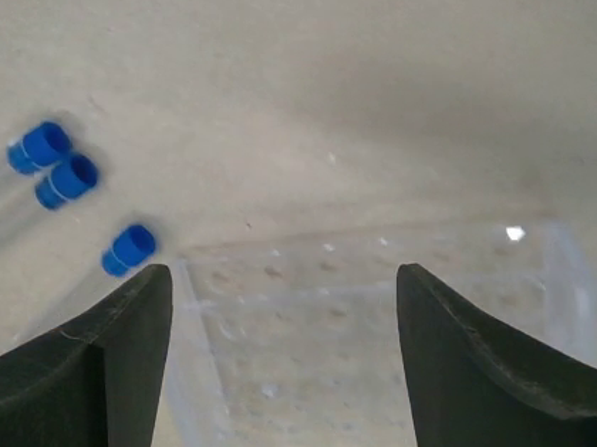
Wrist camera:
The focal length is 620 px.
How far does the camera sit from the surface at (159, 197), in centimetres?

20.8cm.

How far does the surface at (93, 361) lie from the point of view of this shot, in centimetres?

9.1cm.

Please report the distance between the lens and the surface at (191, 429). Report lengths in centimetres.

25.8cm.

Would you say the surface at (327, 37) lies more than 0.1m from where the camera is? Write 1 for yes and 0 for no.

1

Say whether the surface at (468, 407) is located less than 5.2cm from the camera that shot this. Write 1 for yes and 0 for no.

0

